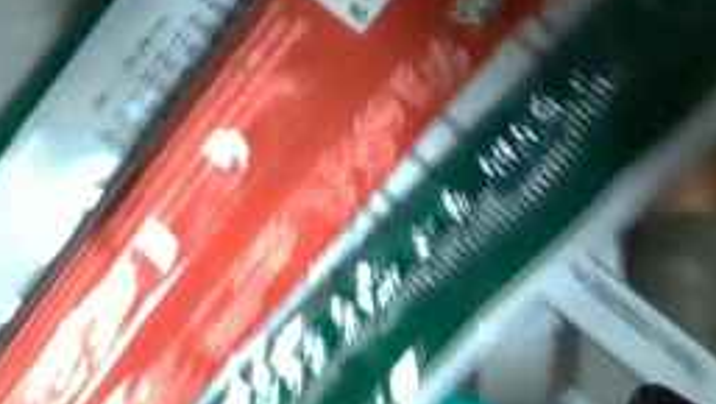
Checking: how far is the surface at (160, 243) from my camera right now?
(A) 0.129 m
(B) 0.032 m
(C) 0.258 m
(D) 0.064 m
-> (A)
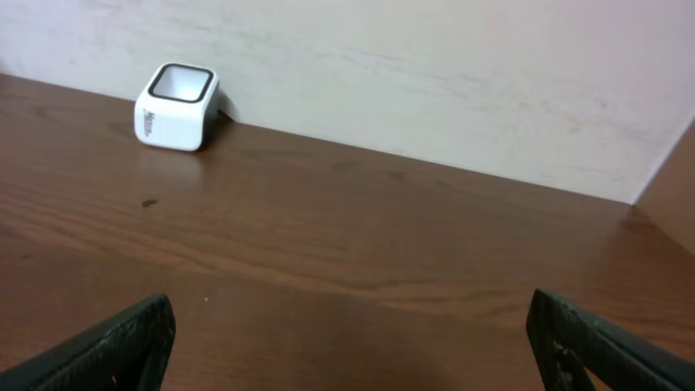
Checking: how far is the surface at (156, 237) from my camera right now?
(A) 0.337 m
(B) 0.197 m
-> (A)
